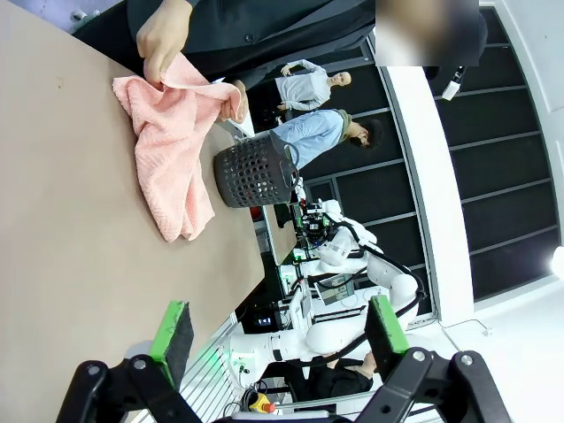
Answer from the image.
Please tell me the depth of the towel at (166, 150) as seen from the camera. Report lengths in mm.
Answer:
572
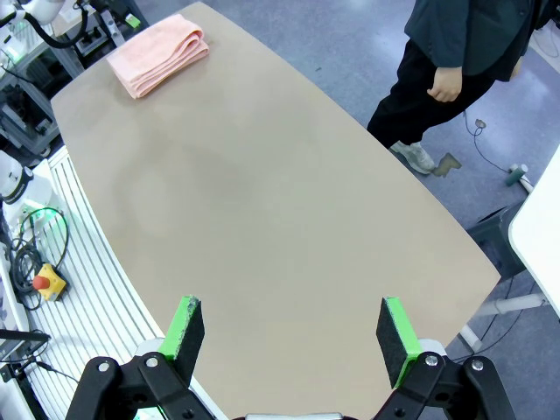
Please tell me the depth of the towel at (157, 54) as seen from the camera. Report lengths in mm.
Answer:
724
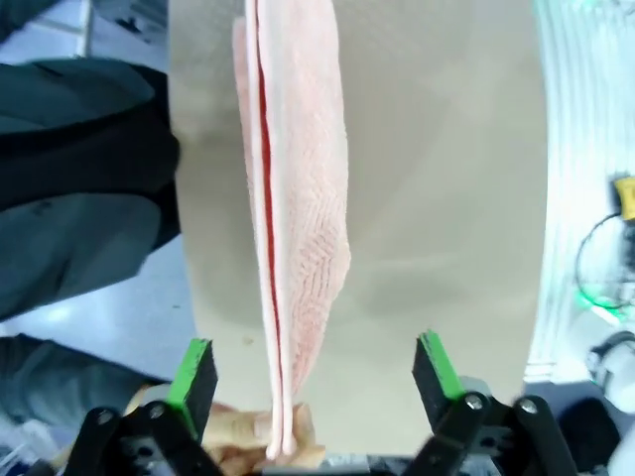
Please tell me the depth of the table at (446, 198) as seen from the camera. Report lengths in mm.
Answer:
498
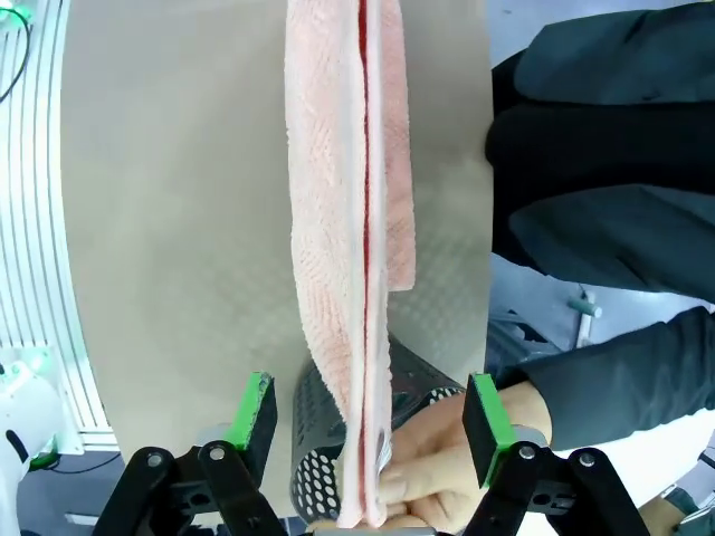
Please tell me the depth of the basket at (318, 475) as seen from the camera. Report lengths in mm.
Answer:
335
